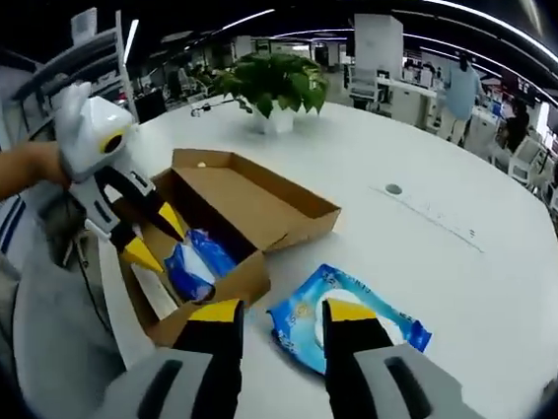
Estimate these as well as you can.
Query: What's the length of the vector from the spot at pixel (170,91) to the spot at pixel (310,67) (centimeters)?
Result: 613.9 cm
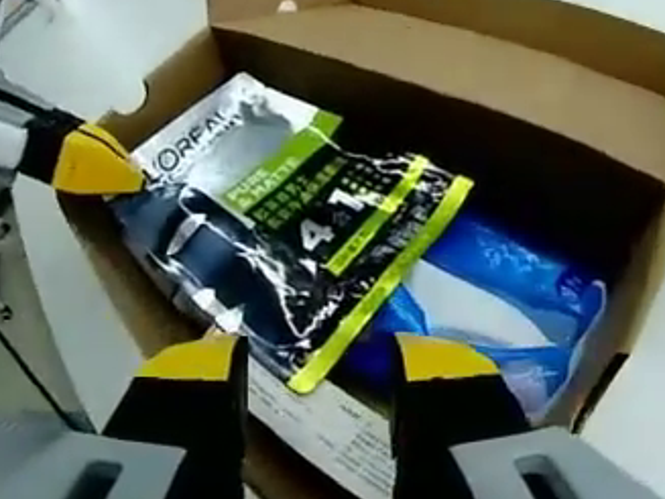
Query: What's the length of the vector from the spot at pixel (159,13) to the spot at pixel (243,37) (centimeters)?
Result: 42.2 cm
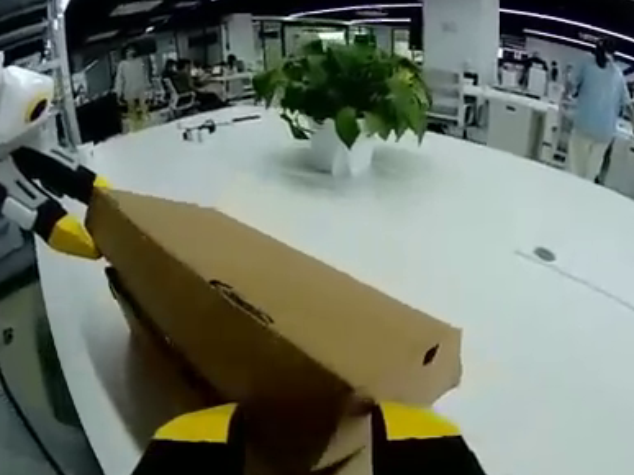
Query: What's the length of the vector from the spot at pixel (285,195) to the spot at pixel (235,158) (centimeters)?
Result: 31.7 cm
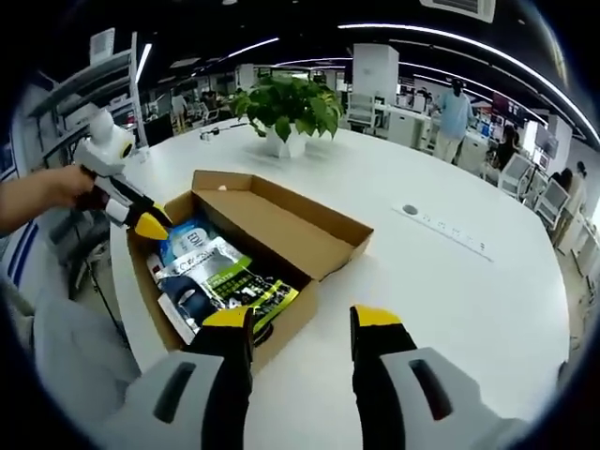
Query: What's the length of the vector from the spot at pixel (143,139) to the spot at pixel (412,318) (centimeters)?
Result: 228.4 cm
